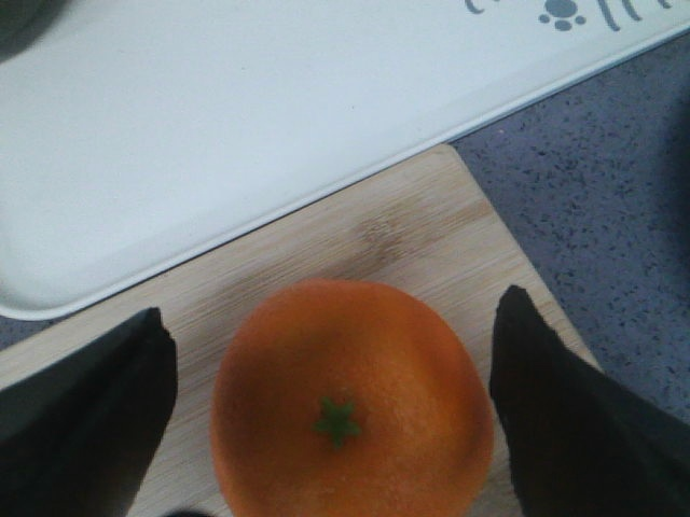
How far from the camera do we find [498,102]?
0.22 metres

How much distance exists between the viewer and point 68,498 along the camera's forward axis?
75 millimetres

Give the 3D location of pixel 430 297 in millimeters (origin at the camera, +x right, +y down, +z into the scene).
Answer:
(30, 22, 187)

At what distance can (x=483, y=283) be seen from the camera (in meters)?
0.19

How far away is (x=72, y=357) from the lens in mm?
84

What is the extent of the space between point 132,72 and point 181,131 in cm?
3.9

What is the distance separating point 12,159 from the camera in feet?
0.72

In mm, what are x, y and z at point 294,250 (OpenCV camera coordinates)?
(-19, 6, 194)

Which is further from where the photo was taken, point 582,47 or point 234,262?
point 582,47

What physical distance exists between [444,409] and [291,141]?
13.9 cm

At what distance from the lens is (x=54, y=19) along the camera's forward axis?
24.5cm

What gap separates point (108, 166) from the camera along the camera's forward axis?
0.22m

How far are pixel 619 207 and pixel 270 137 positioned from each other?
145 mm

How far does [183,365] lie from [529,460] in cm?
12.1

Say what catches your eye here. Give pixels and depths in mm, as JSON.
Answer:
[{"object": "fruit", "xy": [335, 312], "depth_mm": 125}]

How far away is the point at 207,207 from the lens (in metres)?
0.21

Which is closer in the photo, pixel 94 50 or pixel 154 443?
pixel 154 443

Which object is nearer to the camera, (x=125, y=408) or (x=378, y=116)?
(x=125, y=408)
